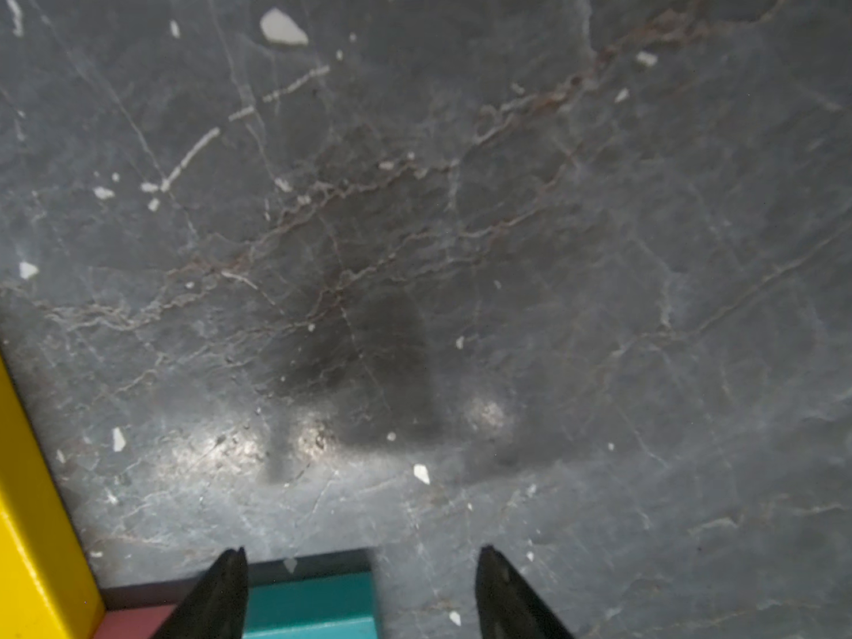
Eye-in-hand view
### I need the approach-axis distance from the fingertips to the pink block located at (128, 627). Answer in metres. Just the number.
0.008

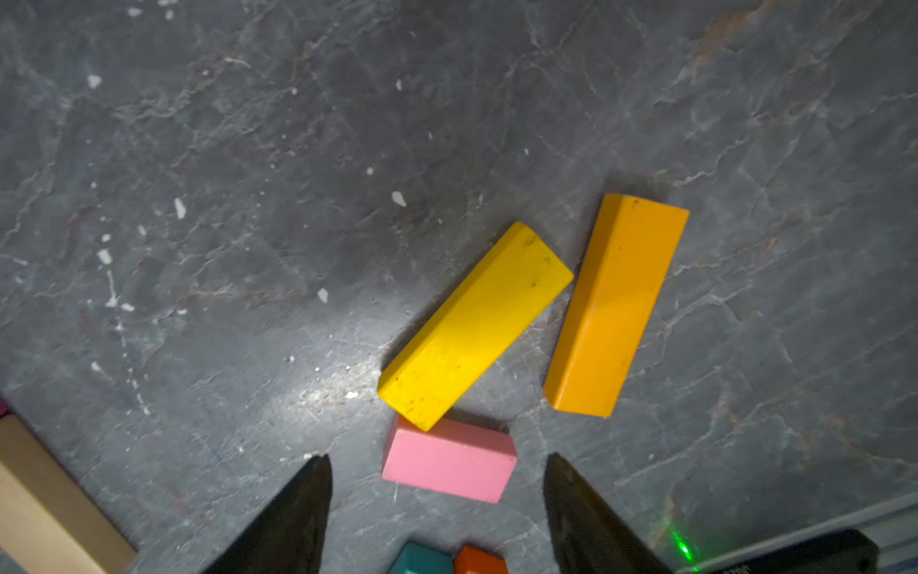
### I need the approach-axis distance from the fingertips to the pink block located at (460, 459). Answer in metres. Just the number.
0.041

